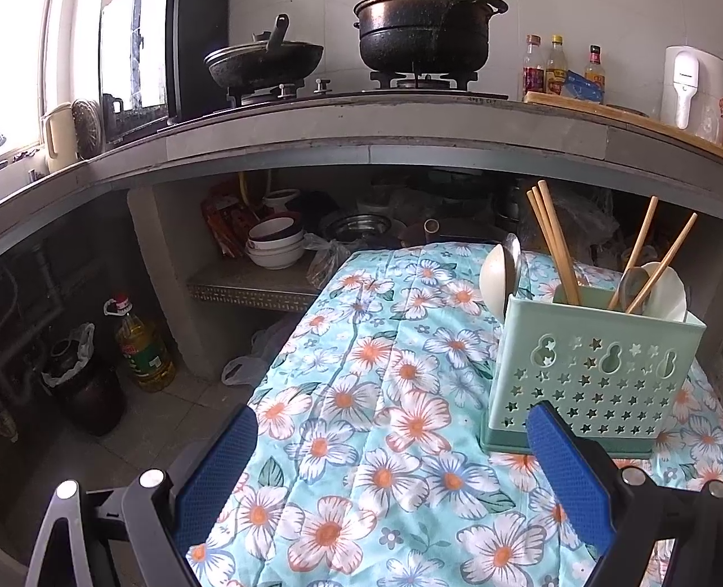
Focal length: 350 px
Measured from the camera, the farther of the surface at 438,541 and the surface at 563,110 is the surface at 563,110.
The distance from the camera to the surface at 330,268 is 787 millimeters.
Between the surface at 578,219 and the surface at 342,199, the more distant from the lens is the surface at 342,199.
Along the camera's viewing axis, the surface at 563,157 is 419 millimeters out.
